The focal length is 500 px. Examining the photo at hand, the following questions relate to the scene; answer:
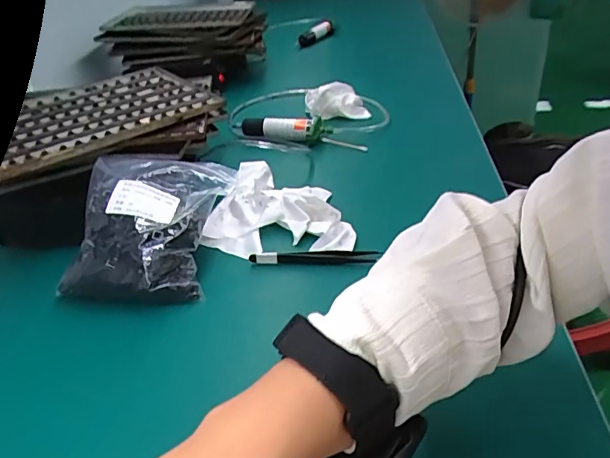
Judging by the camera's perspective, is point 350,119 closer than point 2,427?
No

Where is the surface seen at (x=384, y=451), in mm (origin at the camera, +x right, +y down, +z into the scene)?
(38, 106, 239)

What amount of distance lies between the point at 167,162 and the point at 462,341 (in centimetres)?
35.6

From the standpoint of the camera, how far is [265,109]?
83.6 centimetres

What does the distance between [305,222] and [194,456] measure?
0.31 m

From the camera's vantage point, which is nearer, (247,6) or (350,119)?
(350,119)

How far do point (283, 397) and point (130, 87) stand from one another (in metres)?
0.52

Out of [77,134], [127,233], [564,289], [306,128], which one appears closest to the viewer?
[564,289]

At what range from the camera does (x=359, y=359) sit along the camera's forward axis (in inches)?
8.77

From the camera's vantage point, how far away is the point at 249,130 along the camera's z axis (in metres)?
0.70

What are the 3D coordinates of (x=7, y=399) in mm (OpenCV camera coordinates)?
(-269, 154, 454)

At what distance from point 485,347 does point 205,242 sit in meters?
0.33

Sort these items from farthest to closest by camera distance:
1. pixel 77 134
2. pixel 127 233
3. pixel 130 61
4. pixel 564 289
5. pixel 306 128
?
pixel 130 61 > pixel 306 128 > pixel 77 134 > pixel 127 233 > pixel 564 289

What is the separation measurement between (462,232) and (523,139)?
1028mm

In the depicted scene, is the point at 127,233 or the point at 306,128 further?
the point at 306,128

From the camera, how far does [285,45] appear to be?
1082 mm

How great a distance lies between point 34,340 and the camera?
0.47 metres

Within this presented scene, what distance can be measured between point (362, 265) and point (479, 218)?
0.646 ft

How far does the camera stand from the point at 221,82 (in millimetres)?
864

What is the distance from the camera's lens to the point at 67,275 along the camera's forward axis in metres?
0.45

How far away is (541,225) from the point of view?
252 millimetres

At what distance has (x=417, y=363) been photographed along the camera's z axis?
0.753 feet

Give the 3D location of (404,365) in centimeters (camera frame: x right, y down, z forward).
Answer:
(4.5, 6.2, 22.5)
